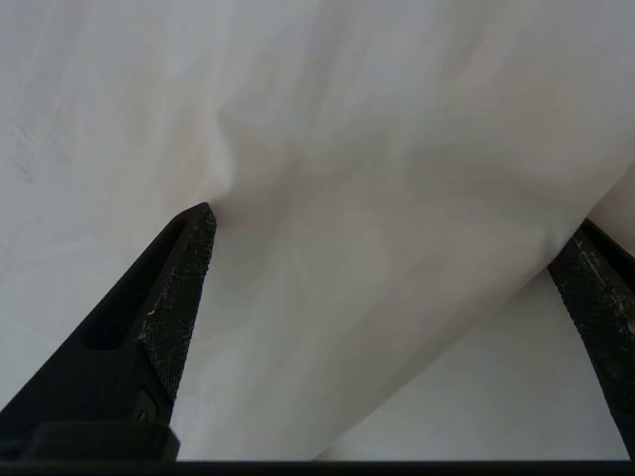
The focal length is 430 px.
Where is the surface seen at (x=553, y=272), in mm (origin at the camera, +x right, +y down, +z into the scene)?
(63, 9, 110)

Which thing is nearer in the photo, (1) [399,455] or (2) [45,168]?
(1) [399,455]

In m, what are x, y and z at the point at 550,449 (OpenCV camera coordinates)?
(0.066, 0.060, 0.115)

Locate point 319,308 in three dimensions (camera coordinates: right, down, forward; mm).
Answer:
(0, 21, 126)

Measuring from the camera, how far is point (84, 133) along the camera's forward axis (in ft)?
0.599

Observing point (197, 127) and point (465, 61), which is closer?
point (465, 61)

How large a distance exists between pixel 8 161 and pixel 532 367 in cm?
23.1

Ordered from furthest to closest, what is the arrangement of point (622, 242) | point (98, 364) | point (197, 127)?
point (197, 127), point (622, 242), point (98, 364)

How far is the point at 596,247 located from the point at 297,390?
0.091m

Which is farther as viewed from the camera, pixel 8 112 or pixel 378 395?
pixel 8 112

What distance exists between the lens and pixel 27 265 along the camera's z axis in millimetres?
190

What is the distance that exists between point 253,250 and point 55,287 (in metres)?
0.100

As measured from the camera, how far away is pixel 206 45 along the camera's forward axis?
0.512 feet

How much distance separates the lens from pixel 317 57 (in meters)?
0.123

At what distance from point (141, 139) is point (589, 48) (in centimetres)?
15.1

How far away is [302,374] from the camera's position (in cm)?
13.0

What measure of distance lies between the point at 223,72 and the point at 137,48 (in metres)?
0.050

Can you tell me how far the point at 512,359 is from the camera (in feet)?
0.396

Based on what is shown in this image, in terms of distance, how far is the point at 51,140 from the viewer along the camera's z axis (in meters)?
0.191

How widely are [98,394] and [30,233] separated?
0.154 meters

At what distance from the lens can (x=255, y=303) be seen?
0.136 metres

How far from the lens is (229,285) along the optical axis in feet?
0.459

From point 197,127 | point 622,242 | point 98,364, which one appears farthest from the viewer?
point 197,127
